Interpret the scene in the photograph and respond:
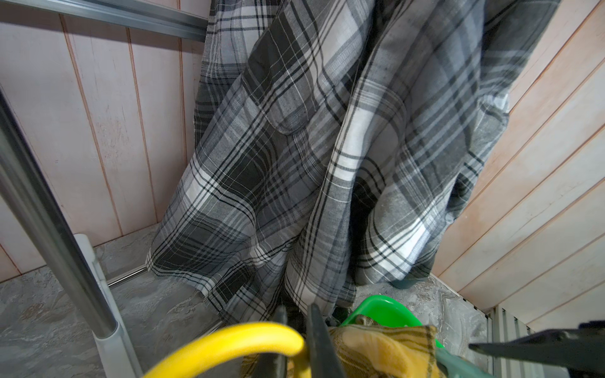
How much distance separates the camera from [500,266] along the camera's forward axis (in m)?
0.577

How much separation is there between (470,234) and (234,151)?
68.8 centimetres

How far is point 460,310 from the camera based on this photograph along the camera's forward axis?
1.829 feet

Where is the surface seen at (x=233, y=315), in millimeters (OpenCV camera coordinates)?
(-105, 189, 352)

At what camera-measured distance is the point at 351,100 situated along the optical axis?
0.134m

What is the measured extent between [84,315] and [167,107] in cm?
31.5

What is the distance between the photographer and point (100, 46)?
11.42 inches

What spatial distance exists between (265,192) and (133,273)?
338 millimetres

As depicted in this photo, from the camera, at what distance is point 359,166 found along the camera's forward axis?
150mm

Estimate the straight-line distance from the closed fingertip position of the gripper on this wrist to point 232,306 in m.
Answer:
0.309

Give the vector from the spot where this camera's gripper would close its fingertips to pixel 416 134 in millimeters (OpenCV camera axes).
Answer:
(65, -81, 21)

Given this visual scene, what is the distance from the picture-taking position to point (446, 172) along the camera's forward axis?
13.3 centimetres

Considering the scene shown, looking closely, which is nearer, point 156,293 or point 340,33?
point 340,33

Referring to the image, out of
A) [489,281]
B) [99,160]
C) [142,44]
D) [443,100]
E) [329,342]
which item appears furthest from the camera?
[489,281]

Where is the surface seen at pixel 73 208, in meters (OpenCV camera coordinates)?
(-0.382, 0.022, 0.361)

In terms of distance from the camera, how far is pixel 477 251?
601mm

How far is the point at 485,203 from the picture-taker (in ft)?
1.835

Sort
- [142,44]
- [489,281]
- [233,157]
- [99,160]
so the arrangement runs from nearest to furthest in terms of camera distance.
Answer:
[233,157] → [142,44] → [99,160] → [489,281]

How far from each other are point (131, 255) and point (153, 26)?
36.9 centimetres

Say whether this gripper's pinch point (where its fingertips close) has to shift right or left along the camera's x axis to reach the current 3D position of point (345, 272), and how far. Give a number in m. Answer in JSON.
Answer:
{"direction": "right", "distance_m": 0.045}

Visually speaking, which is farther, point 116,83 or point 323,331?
point 116,83

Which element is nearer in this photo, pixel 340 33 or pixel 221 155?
pixel 340 33

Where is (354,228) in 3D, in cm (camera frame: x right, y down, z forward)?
(5.0, 2.9, 18.7)

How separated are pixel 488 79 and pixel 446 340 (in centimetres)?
54.6

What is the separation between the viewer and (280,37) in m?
0.161

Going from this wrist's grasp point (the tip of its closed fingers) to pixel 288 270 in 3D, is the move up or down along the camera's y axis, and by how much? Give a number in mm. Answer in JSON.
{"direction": "down", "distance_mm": 36}

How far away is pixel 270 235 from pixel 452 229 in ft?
2.040
